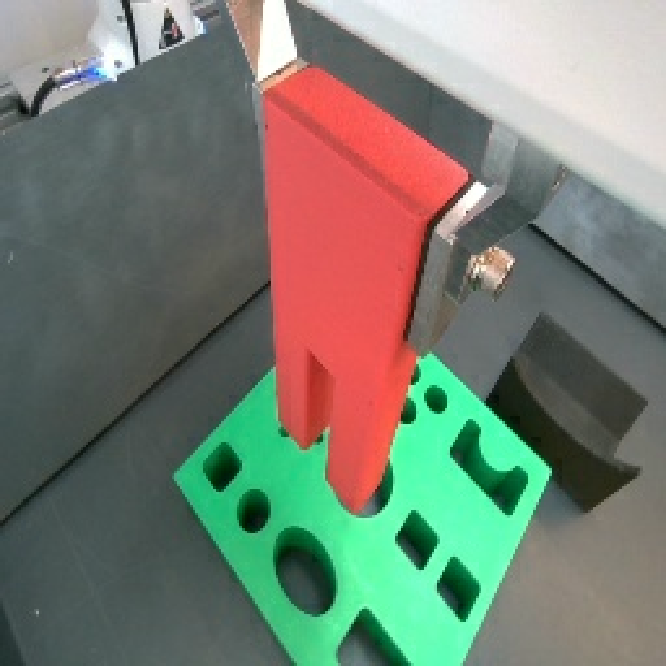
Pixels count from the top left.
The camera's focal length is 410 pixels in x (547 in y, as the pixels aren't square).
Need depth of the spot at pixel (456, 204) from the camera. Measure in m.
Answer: Roughly 0.11 meters.
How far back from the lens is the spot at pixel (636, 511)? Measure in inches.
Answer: Roughly 15 inches.
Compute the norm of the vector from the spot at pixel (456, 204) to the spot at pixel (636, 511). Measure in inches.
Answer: Roughly 16 inches.
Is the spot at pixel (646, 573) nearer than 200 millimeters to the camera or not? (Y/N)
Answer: N.
